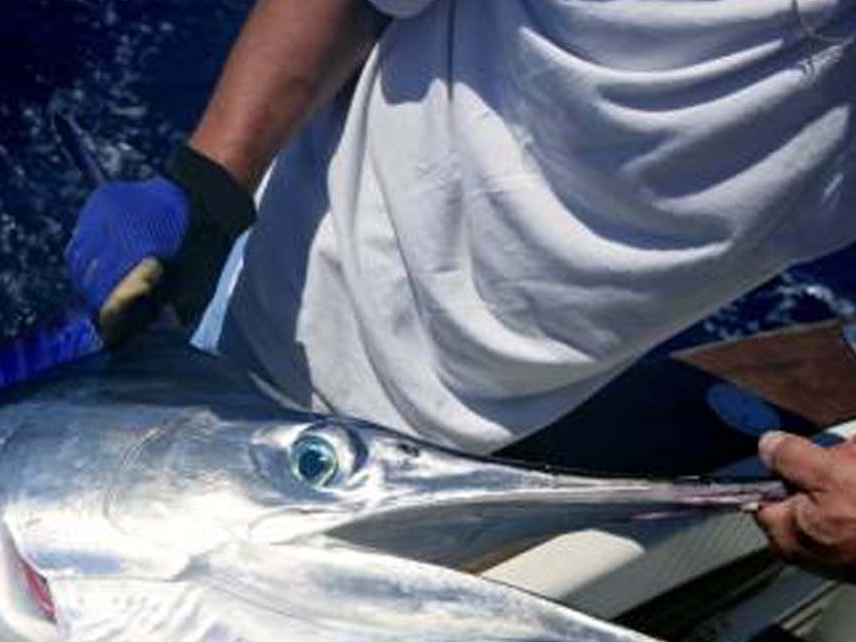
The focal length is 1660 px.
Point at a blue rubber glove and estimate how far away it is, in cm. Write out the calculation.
Location: (125, 235)
Edge pixels: (75, 285), (178, 185)
Size in the image = √((178 − 75)² + (285 − 185)²) = 144 px
Real size ≈ 10.6 cm
Depth = focal length × real size / size in the image = 1660 × 10.6 / 144 = 122.2 cm
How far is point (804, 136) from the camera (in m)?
1.033
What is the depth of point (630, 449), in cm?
143.0
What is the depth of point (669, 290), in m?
1.097
